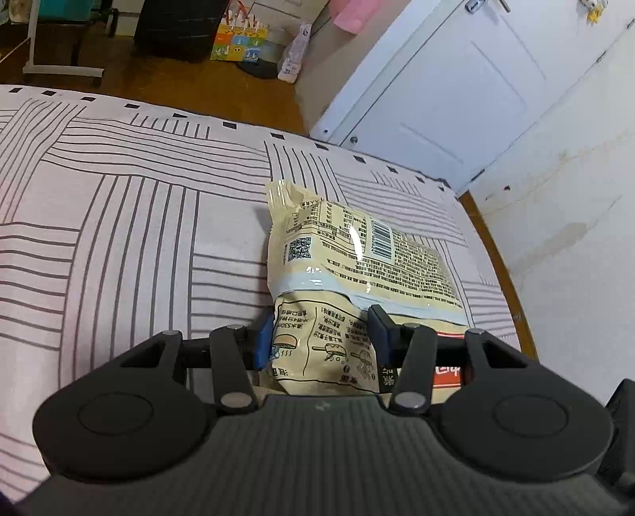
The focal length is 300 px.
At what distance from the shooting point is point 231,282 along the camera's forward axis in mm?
167

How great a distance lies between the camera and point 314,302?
13.6 centimetres

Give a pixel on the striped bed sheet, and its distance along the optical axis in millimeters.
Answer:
(119,238), 142 millimeters

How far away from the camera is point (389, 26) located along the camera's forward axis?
779 millimetres

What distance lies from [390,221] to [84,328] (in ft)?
0.88

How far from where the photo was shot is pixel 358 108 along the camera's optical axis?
42.00 inches

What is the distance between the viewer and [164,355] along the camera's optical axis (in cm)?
7.5

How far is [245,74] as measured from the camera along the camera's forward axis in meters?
1.22

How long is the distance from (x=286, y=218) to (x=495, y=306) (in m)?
0.28

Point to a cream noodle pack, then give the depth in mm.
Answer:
(356, 253), 162 mm

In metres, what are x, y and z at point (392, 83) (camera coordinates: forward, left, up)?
(0.977, -0.272, 0.616)

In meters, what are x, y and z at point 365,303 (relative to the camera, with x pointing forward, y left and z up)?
(0.147, -0.023, -0.028)

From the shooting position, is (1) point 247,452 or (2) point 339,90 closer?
(1) point 247,452

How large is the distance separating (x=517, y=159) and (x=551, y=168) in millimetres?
214

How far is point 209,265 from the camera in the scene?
16.6 centimetres

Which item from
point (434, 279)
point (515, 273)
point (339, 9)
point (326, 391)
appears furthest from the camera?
point (515, 273)

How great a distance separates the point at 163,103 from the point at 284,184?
3.140 feet

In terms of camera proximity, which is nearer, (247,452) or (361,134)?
(247,452)

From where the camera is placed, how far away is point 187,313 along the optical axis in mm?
143
